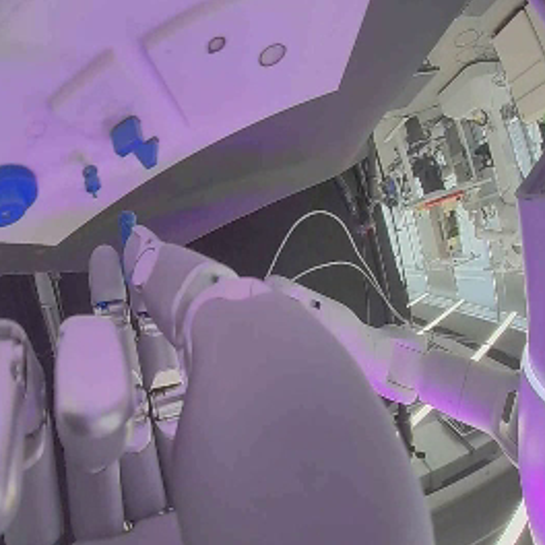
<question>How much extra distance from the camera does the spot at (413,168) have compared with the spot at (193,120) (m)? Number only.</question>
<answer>2.849</answer>
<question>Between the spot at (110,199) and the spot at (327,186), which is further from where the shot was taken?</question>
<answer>spot at (327,186)</answer>
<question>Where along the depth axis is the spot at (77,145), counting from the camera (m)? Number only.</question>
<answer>0.175</answer>
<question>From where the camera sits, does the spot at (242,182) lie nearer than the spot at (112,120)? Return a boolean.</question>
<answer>false</answer>
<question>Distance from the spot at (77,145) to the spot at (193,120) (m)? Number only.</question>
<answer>0.102</answer>
